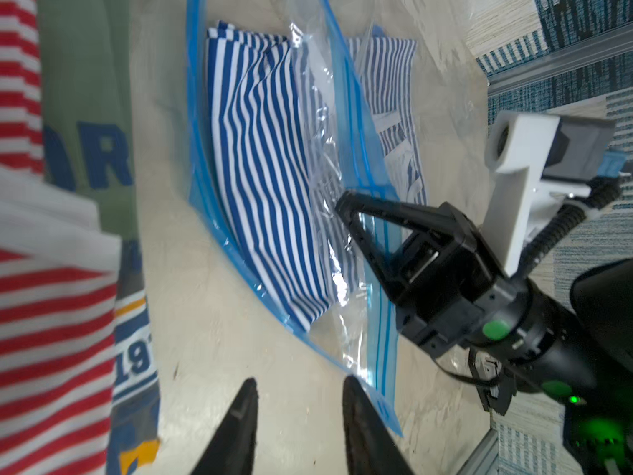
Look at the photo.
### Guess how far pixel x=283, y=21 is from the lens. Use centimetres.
21.8 centimetres.

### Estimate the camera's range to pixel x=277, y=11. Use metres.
Roughly 0.214 metres.

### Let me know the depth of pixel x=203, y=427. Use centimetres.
Roughly 17.3 centimetres from the viewpoint.

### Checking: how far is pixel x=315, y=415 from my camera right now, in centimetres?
I'd estimate 24.2 centimetres.

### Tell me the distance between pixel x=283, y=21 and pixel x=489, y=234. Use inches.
My estimate is 8.5 inches.

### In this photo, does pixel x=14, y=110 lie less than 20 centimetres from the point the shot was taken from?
Yes.

